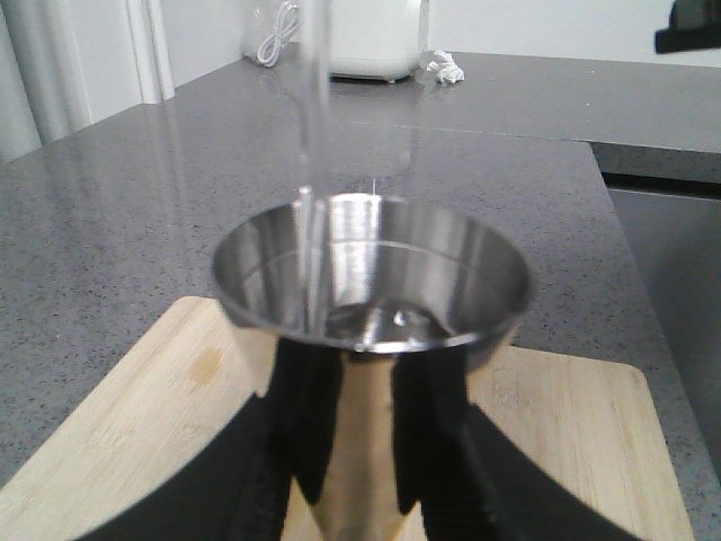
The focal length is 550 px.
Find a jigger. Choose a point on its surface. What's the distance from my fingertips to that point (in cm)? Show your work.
Where the fingertips would meet: at (359, 405), depth: about 11.6 cm
Jigger: at (386, 298), depth: about 10.7 cm
Ahead = object depth - fingertip depth = 10.7 - 11.6 = -0.9 cm
Right of the fingertips: about 0.5 cm
Down from the fingertips: about -2.3 cm
Total distance = sqrt(ahead^2 + right^2 + down^2) = sqrt((-0.9)^2 + 0.5^2 + (-2.3)^2) = 2.5 cm
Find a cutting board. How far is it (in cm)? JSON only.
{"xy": [579, 414], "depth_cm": 27.4}
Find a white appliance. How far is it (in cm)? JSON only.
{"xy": [379, 36], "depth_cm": 90.9}
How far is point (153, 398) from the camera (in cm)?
27.8
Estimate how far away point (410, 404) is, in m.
0.07
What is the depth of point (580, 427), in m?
0.27
